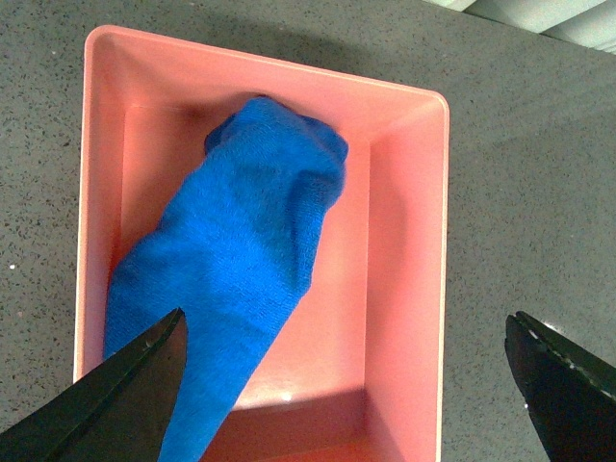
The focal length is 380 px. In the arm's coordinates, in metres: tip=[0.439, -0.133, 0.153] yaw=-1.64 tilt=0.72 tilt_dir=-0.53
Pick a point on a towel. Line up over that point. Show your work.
Towel: pixel (242, 261)
Going straight down, the gripper lands at: (228, 293)
Error right in the picture ≈ 0.007 m
Error up in the picture ≈ 0.022 m
Picture right, in the arm's axes = (cos(yaw), sin(yaw)) = (cos(-1.64), sin(-1.64)) = (-0.069, -0.998)
Picture up, in the arm's axes = (-sin(yaw), cos(yaw)) = (0.998, -0.069)
Move = error right · picture right + error up · picture up = 0.007 · (-0.069, -0.998) + 0.022 · (0.998, -0.069) = (0.021, -0.009) m
Target = tip + move = (0.439, -0.133) + (0.021, -0.009) = (0.460, -0.142) m
Length of the move = √(0.021² + (-0.009)²) = 0.023 m
Lined up before moving (within 0.02 m)? 0.023 ≥ 0.02, so no
